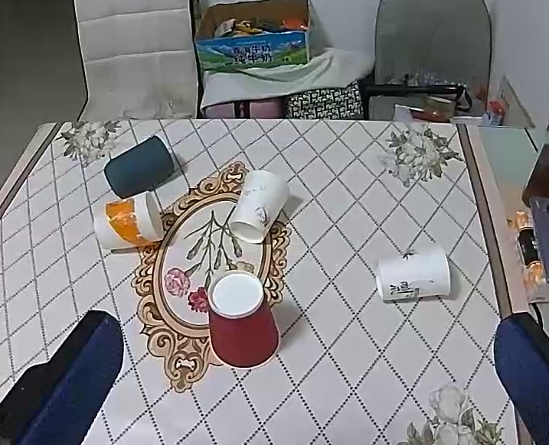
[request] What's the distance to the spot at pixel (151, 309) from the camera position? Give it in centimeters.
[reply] 61.5 cm.
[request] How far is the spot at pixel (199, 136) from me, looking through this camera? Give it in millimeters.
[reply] 866 mm.
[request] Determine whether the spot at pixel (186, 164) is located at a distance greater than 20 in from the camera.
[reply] Yep.
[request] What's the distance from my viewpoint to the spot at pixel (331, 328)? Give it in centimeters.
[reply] 58.8 cm.
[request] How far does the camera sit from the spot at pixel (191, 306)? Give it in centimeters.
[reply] 61.7 cm.
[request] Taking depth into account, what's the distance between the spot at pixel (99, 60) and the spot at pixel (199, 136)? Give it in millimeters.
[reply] 851 mm.
